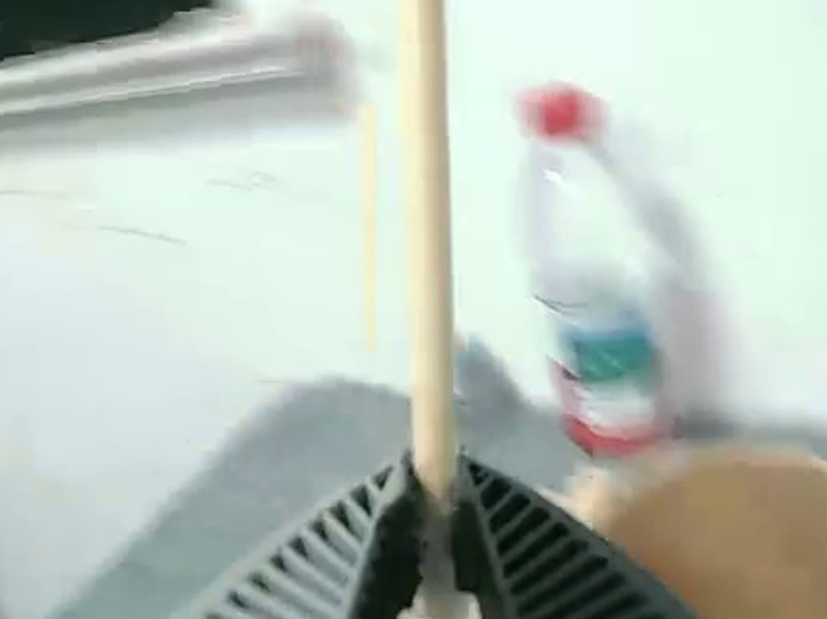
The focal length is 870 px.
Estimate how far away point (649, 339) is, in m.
0.47
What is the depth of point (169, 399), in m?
0.76
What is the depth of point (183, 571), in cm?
51.5
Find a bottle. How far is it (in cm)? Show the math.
Pixel: (591, 248)
Endpoints: (580, 89), (609, 458)
Span in the image = √((609 − 580)² + (458 − 89)²) = 370 px
Physical span ≈ 19.9 cm
Distance = focal length × physical span / span in the image = 870 × 19.9 / 370 = 46.8 cm
